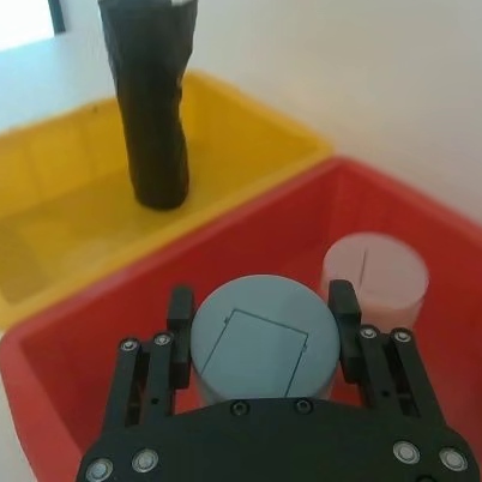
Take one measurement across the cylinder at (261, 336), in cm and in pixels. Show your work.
Physical size ≈ 4.6 cm
Edges: (191, 341), (337, 332)
Size in the image = √((337 - 191)² + (341 - 332)²) = 146 px
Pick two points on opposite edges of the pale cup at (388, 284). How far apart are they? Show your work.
Physical size ≈ 4.9 cm
Edges: (324, 257), (423, 299)
Size in the image = √((423 - 324)² + (299 - 257)²) = 108 px
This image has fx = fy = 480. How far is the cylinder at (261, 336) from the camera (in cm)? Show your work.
Depth = focal length × physical size / size in the image = 480 × 4.6 / 146 = 15.1 cm
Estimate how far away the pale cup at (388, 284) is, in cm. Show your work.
Depth = focal length × physical size / size in the image = 480 × 4.9 / 108 = 21.8 cm
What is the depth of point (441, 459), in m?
0.097
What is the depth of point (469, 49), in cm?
31.1
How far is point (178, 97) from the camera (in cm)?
33.2
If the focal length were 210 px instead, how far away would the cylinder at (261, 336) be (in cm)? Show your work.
Depth = focal length × physical size / size in the image = 210 × 4.6 / 146 = 6.6 cm
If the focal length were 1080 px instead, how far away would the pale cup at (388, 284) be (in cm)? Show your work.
Depth = focal length × physical size / size in the image = 1080 × 4.9 / 108 = 49.0 cm
